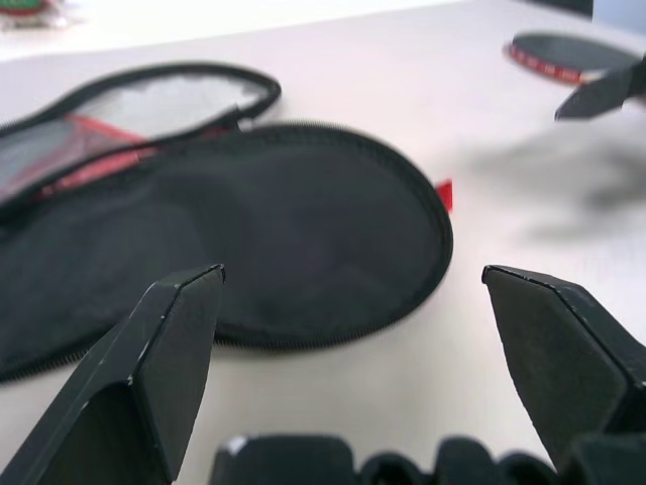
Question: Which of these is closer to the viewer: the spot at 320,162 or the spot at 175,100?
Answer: the spot at 320,162

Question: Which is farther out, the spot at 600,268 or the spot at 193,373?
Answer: the spot at 600,268

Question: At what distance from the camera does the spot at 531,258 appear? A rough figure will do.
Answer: roughly 24 cm

